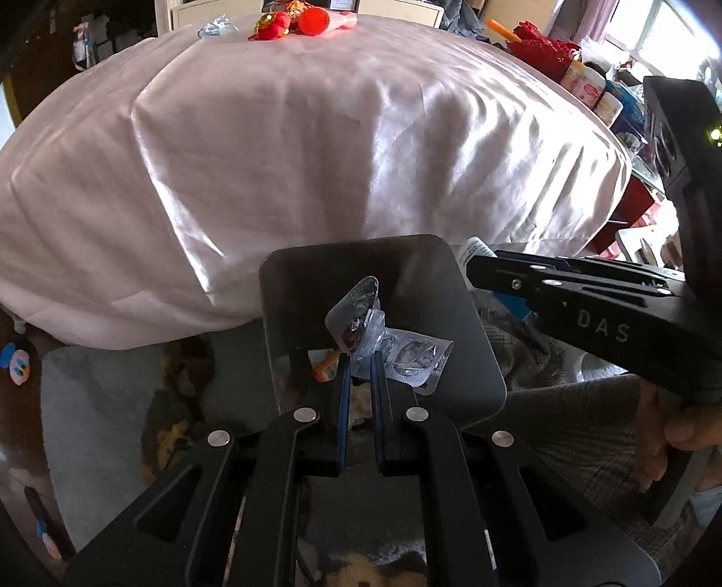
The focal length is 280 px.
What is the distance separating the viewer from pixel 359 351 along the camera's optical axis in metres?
0.124

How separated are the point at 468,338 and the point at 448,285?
2.17 inches

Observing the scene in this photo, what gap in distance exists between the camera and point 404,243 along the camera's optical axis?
10.94 inches

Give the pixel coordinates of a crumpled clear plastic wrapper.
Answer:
(397,347)

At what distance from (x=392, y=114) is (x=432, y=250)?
0.151 meters

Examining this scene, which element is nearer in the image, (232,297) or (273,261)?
(273,261)

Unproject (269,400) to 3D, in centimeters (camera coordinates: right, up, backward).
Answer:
(-13.5, -16.0, -37.0)

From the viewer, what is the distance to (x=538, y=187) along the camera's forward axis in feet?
0.809

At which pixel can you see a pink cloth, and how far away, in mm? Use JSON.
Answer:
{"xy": [315, 135], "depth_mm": 163}

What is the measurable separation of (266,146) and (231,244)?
0.100m

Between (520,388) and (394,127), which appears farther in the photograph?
(520,388)

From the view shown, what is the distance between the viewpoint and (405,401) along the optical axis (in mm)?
85

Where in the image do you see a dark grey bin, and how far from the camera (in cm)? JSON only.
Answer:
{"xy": [315, 280], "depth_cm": 24.2}

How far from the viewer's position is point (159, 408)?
29.8 cm

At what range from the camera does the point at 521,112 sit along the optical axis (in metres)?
0.173

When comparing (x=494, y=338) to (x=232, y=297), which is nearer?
(x=232, y=297)

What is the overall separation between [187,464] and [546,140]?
32.4 cm

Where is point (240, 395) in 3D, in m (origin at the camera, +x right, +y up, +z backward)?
(-0.180, -0.154, -0.363)

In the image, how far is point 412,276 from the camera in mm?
261

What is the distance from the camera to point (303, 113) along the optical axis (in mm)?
146
